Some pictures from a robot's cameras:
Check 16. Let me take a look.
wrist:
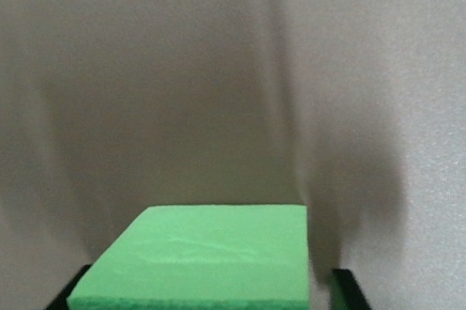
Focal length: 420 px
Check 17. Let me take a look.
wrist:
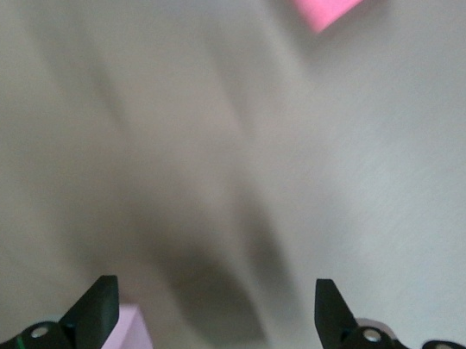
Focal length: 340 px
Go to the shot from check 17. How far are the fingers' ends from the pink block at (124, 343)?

approx 190 millimeters

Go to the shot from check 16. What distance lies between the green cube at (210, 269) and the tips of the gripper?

About 59 millimeters.

